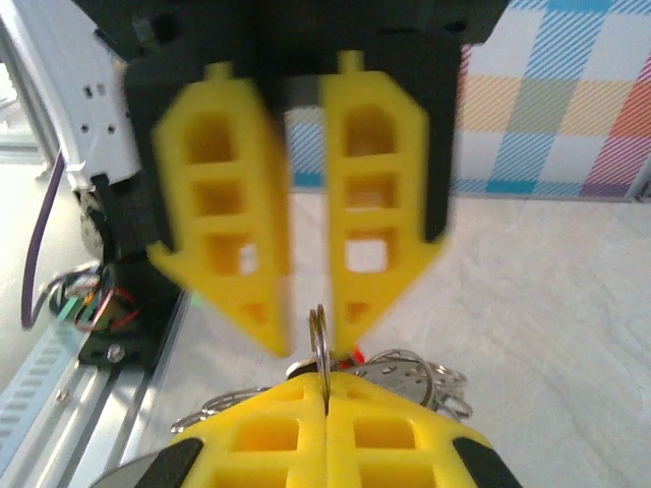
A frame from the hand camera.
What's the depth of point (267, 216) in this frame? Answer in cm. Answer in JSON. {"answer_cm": 8.3}
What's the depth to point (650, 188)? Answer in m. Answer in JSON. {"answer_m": 0.702}
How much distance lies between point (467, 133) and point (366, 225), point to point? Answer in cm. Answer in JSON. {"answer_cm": 64.3}
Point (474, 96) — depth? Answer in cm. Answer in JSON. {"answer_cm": 61.7}
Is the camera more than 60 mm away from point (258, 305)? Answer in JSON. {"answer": true}
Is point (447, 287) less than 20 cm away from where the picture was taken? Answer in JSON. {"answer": false}
